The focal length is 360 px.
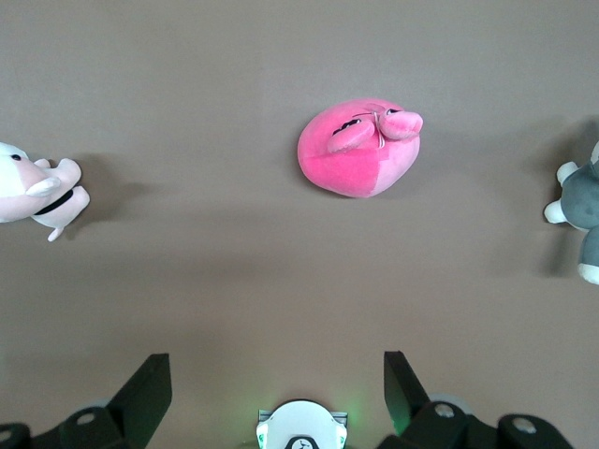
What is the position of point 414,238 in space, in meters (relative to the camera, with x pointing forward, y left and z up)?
(0.668, -0.207, -0.022)

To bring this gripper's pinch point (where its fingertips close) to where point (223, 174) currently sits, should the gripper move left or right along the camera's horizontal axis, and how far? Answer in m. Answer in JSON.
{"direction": "left", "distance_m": 0.129}

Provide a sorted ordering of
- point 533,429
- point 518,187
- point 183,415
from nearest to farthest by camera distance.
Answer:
point 533,429 → point 518,187 → point 183,415

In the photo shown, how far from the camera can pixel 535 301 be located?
2.274 feet

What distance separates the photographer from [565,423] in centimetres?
74.9

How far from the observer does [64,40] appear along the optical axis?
0.600 meters

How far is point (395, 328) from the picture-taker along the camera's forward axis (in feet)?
2.317

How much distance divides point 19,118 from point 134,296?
1.218 ft

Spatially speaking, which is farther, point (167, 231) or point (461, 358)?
point (461, 358)

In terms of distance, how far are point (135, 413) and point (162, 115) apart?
23.50 inches

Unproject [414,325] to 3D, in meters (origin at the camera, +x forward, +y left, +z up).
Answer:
(0.705, -0.219, -0.195)

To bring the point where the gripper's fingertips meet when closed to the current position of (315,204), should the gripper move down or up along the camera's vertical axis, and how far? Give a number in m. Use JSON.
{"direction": "up", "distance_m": 0.099}

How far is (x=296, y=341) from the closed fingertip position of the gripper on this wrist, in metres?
0.575

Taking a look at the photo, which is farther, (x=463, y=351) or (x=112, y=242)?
(x=463, y=351)

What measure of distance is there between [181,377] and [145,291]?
19.4 cm

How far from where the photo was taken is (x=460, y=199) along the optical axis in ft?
2.141

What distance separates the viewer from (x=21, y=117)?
0.625 metres

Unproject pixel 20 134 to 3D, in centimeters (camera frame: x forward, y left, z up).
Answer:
(63.1, 49.5, 16.2)

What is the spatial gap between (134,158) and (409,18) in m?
0.526

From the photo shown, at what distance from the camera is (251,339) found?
2.340 ft

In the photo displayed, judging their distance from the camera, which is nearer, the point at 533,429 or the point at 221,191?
the point at 533,429

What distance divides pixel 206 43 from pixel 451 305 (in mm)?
648

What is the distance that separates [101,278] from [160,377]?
0.640 metres

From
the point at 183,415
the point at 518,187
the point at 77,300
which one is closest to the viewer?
the point at 518,187

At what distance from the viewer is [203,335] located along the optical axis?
2.334 feet

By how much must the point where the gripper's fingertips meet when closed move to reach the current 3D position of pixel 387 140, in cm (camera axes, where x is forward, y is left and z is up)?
(32.4, -12.6, 17.5)

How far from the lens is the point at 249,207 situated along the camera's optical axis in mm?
658
